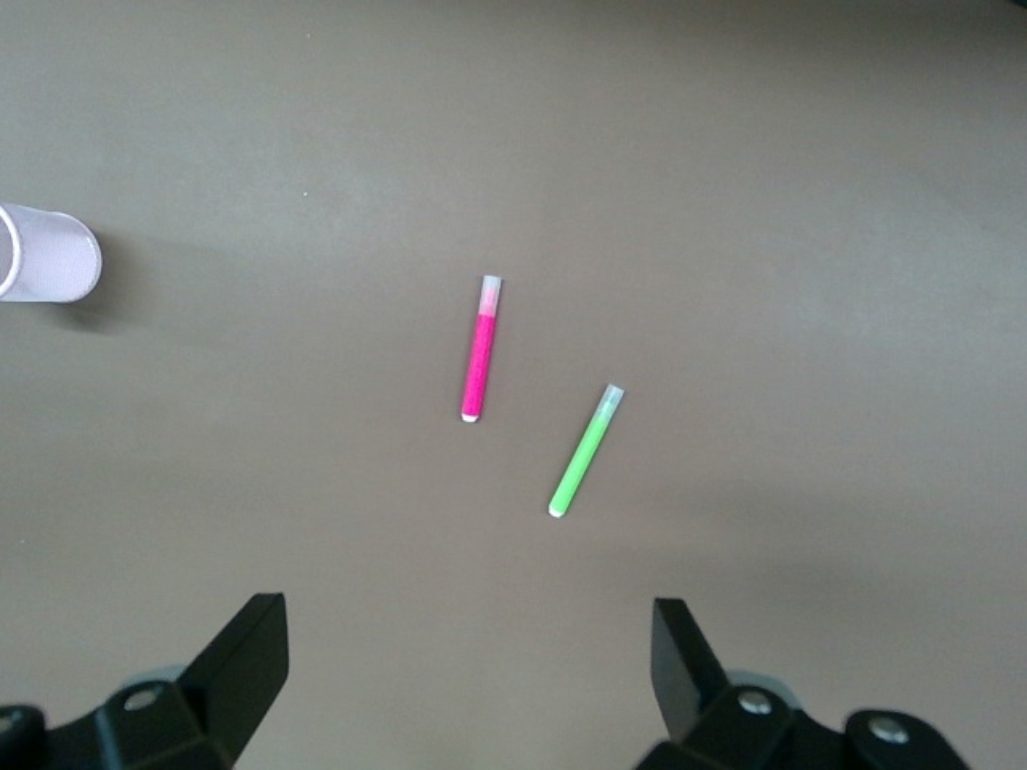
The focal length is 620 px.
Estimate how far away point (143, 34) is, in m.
0.541
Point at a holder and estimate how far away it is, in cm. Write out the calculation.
Location: (48, 255)
Edge pixels: (51, 212), (51, 302)
Size in the image = 302 - 212 = 90 px
True size ~ 7.5 cm
Distance from the camera = focal length * true size / size in the image = 620 * 7.5 / 90 = 51.7 cm
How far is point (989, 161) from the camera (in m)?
0.530
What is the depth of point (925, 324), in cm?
54.8
